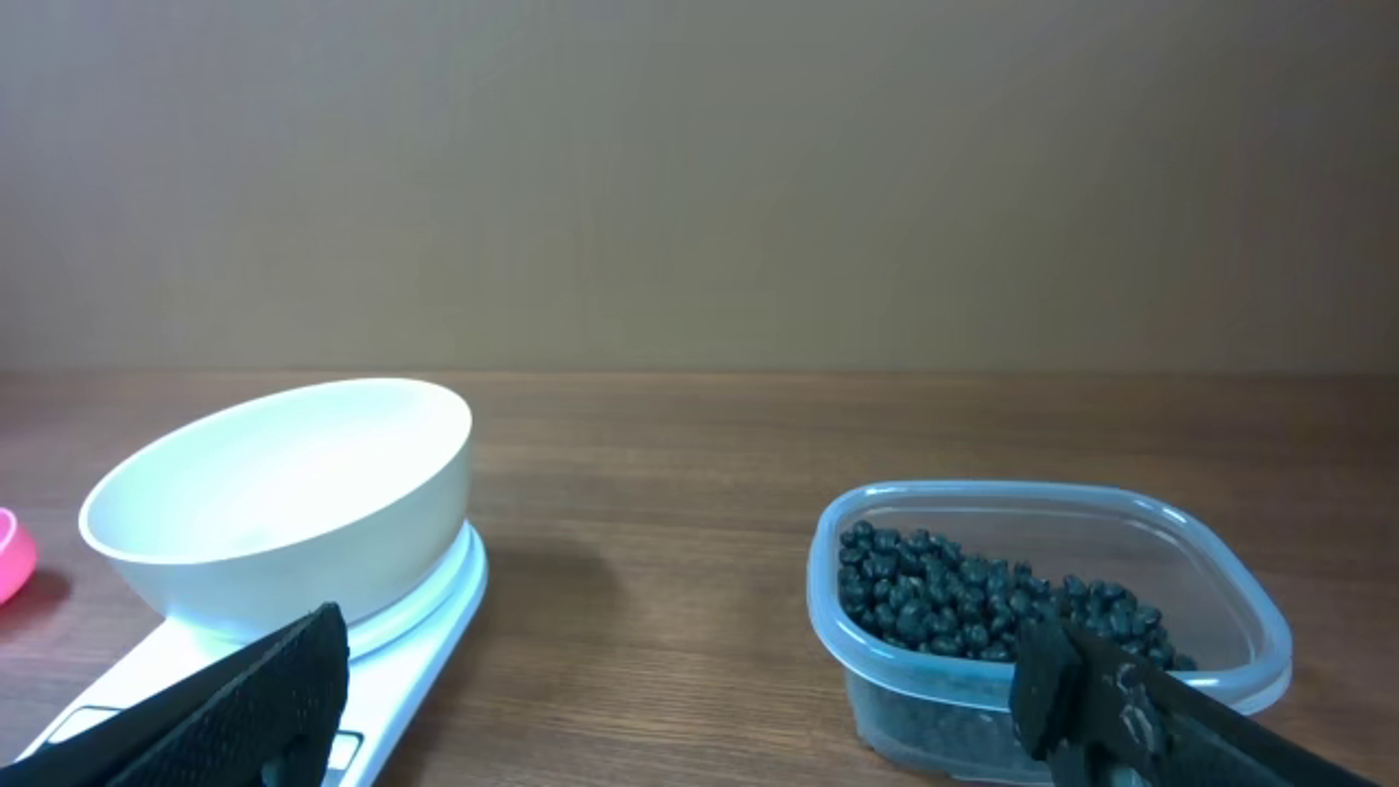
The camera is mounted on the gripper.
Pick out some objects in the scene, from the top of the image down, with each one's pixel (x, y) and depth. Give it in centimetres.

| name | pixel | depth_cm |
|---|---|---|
| white bowl | [241, 521] | 37.5 |
| black bean | [910, 628] | 25.9 |
| white kitchen scale | [396, 652] | 31.9 |
| clear plastic container | [919, 711] | 25.2 |

